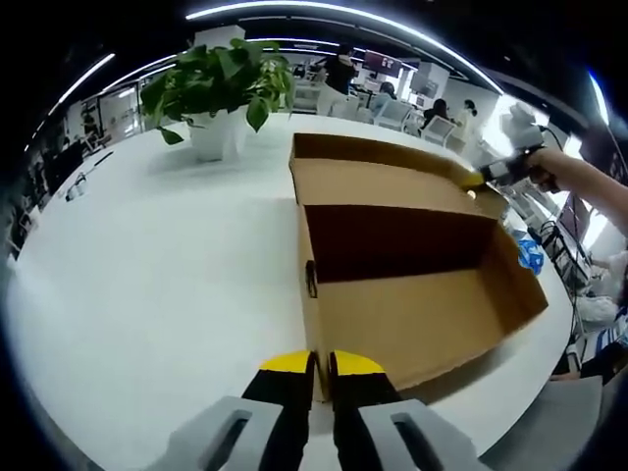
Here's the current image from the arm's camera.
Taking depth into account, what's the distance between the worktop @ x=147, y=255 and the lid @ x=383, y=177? Around 34.6 centimeters
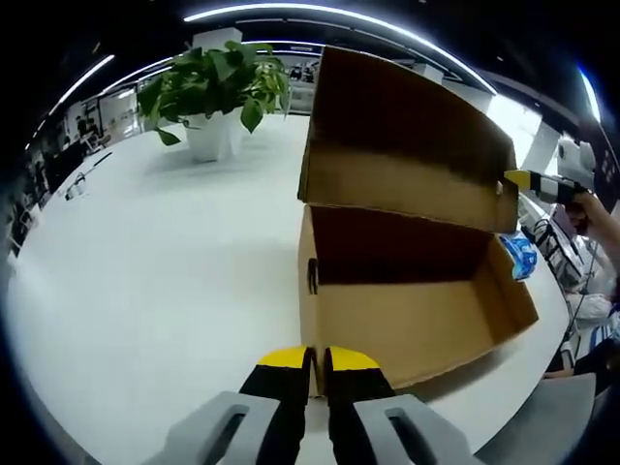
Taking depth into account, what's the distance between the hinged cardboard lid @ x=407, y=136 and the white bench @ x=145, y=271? Around 36.0 centimeters
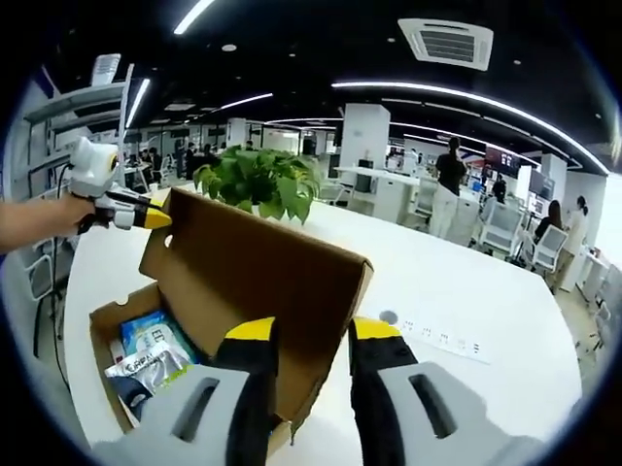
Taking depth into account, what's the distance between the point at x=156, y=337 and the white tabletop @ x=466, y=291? Around 69.8 centimeters
